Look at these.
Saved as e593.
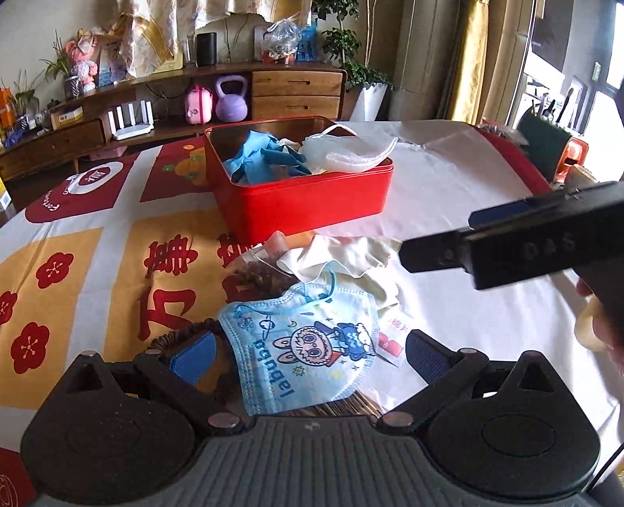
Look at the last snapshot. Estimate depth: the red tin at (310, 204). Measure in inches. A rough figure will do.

11

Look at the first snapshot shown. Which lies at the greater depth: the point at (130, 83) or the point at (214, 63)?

point at (214, 63)

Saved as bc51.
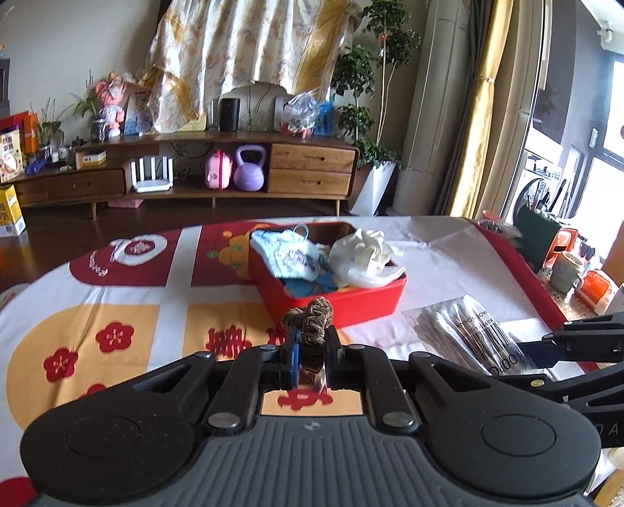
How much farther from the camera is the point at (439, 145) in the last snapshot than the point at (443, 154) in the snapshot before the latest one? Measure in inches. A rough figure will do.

46

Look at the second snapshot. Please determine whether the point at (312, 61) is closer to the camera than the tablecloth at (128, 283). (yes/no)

No.

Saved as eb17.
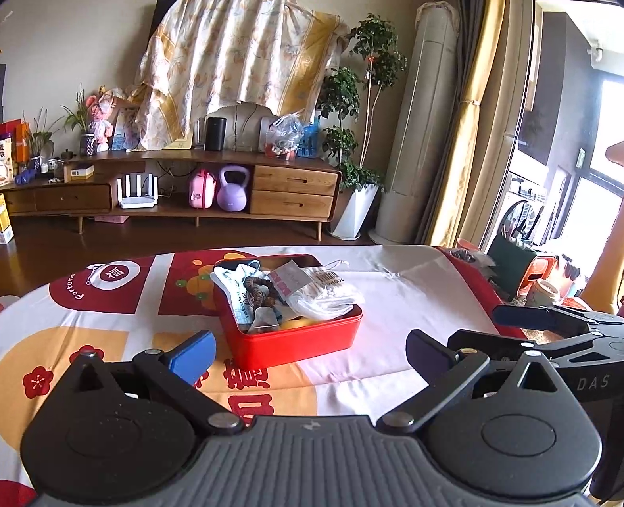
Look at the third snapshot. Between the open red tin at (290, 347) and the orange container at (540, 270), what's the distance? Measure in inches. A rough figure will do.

27

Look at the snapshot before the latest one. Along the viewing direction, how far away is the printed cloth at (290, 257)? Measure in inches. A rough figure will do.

15

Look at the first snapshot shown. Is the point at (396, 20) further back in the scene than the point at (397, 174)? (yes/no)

Yes.

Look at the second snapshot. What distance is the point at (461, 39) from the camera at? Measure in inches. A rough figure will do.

51

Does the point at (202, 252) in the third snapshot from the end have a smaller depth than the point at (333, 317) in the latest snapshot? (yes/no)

Yes.

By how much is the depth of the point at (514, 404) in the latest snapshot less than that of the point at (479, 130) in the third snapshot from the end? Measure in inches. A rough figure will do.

18

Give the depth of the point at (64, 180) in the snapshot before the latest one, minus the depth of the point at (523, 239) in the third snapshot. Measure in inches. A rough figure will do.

24

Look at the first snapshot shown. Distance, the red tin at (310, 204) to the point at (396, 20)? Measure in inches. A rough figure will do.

73

